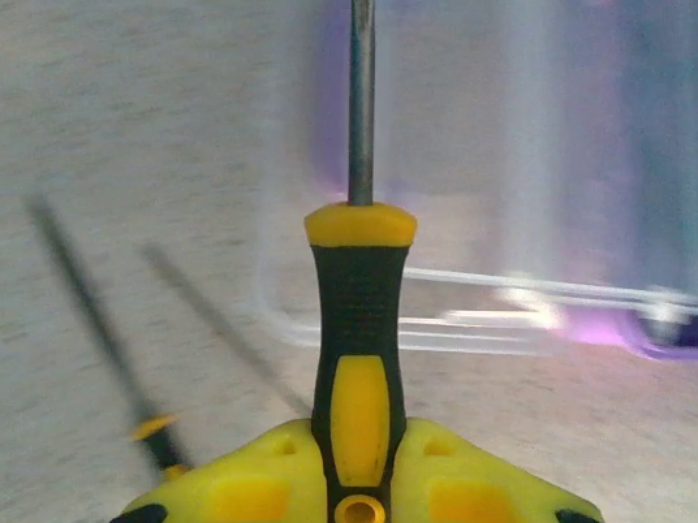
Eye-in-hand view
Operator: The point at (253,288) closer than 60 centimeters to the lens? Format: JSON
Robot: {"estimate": true}
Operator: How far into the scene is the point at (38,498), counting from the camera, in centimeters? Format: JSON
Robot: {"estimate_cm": 21.4}
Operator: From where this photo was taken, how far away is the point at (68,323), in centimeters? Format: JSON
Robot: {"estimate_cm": 22.6}
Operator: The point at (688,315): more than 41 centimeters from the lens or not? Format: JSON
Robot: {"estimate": false}
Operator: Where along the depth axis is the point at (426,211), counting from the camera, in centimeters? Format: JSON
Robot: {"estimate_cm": 28.6}
